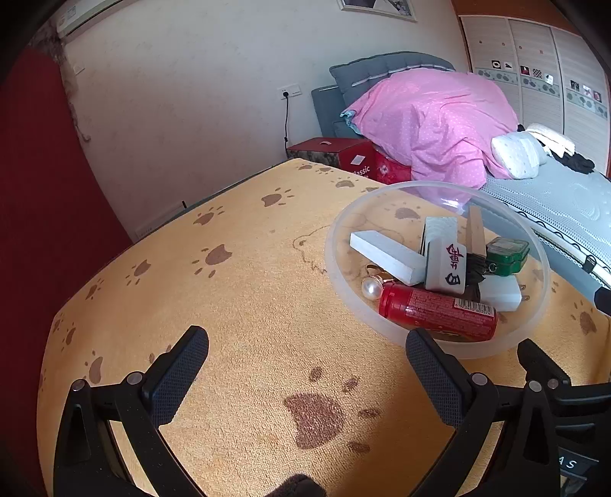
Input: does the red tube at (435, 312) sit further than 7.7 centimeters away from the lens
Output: Yep
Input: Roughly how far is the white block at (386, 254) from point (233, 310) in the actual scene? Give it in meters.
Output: Around 0.154 meters
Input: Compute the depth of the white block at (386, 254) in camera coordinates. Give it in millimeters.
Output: Around 186 millimeters
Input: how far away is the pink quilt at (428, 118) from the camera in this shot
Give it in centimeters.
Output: Around 83.3 centimeters
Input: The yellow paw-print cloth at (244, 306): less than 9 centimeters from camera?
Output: Nope
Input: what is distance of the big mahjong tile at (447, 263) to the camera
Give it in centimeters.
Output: Around 14.7 centimeters
